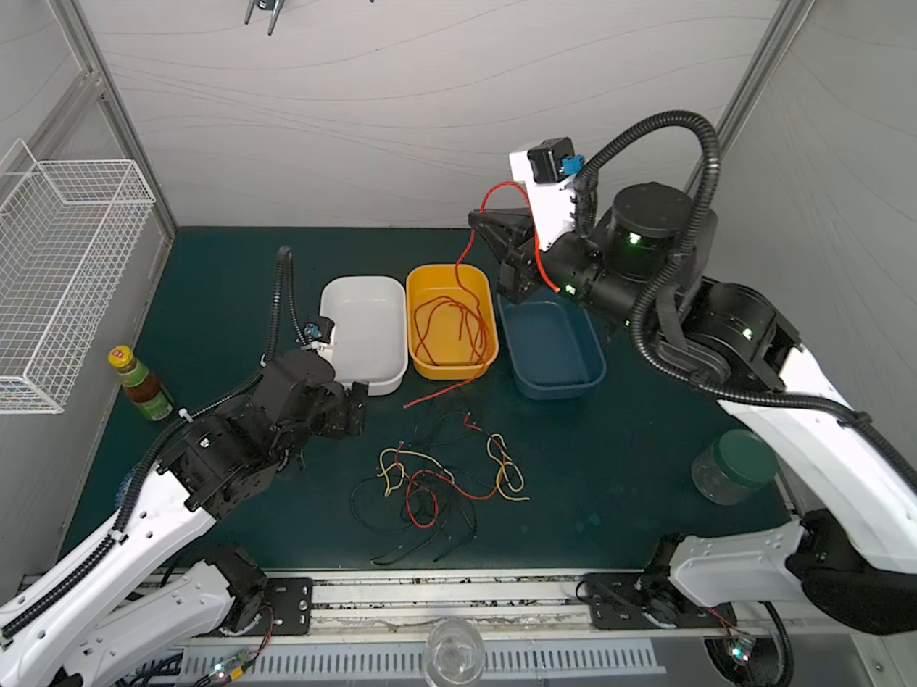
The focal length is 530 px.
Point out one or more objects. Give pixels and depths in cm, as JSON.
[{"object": "tangled cable pile", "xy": [427, 486], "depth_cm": 85.0}, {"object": "white wire basket", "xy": [6, 313], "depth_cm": 69.0}, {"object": "clear glass cup front", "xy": [454, 650], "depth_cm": 64.8}, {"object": "white vent grille strip", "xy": [255, 660], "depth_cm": 70.4}, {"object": "sauce bottle yellow cap", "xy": [143, 390], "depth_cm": 85.0}]
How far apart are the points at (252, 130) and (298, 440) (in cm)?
70.4
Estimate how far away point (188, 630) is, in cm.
59.4
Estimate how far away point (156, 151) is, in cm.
108.9
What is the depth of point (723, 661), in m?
0.753
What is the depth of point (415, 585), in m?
0.777
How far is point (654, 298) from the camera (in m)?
0.403
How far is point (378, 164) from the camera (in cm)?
112.8
